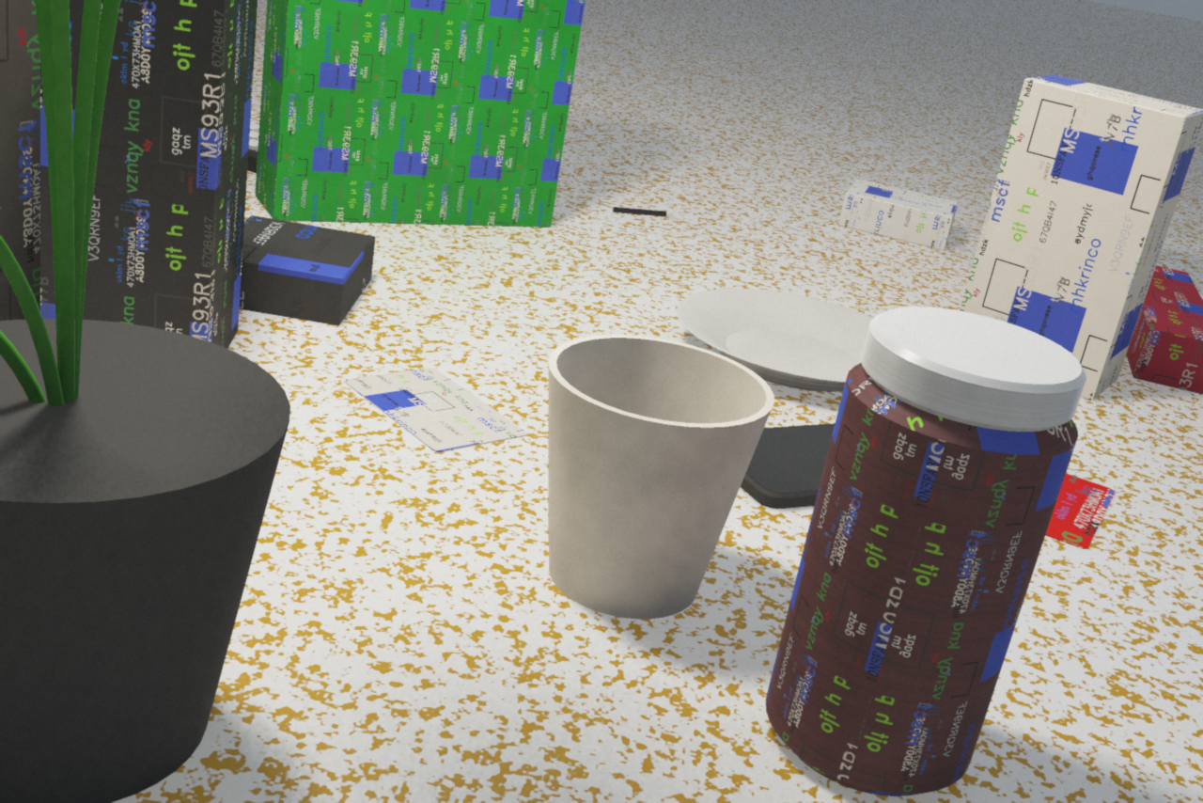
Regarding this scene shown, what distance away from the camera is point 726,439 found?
476 millimetres

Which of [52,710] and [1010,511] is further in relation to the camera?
[1010,511]

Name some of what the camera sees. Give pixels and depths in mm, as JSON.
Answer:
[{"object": "cup", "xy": [644, 471], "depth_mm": 476}, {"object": "box", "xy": [1169, 333], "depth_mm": 869}]

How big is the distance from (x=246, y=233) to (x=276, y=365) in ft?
0.422

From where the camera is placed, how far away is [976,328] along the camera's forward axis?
421 millimetres

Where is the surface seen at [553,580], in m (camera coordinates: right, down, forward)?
(-0.019, 0.071, 0.527)

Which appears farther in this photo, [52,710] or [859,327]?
[859,327]

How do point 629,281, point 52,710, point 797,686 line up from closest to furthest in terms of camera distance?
point 52,710
point 797,686
point 629,281

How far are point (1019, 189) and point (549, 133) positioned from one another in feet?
1.081

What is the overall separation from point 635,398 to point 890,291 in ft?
1.583

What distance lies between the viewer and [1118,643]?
1.821 feet

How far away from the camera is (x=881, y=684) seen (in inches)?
16.35

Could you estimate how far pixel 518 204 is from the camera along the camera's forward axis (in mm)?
971

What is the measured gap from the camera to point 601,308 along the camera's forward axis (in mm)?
840

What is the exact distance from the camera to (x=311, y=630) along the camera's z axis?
0.470 m

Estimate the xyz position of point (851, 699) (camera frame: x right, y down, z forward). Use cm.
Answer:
(7.9, 9.4, 42.1)

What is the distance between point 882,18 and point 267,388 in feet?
9.238

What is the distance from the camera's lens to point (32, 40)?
2.020ft
